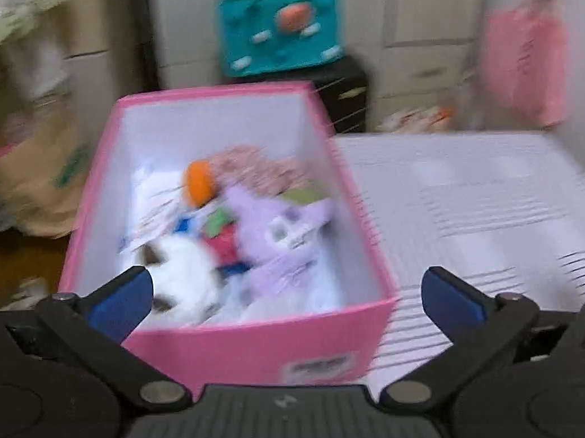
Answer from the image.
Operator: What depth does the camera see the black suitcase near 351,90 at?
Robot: 107.6 cm.
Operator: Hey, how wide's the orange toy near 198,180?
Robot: 3.9 cm.
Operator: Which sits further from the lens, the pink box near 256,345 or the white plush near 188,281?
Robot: The white plush.
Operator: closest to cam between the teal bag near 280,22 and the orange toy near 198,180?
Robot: The orange toy.
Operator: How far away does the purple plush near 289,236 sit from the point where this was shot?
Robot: 33.3 cm.
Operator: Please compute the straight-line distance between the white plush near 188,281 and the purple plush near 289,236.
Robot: 8.8 cm.
